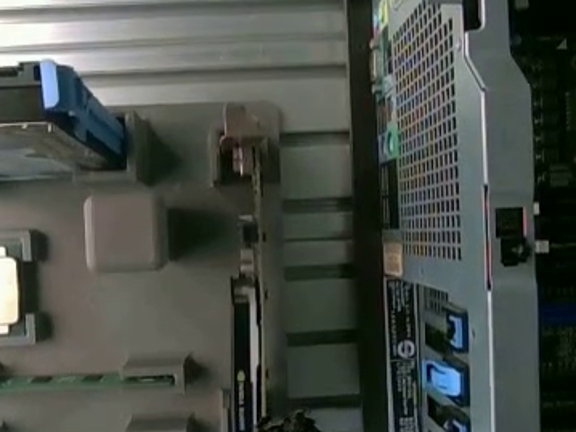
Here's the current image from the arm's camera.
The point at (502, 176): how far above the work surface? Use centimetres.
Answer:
roughly 15.5 centimetres
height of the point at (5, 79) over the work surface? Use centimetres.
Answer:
roughly 15.0 centimetres
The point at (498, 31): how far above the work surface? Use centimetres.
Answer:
roughly 14.0 centimetres
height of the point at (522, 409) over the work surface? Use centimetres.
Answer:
roughly 15.5 centimetres
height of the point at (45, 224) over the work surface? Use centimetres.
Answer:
roughly 0.0 centimetres
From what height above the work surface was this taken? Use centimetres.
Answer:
roughly 36.9 centimetres
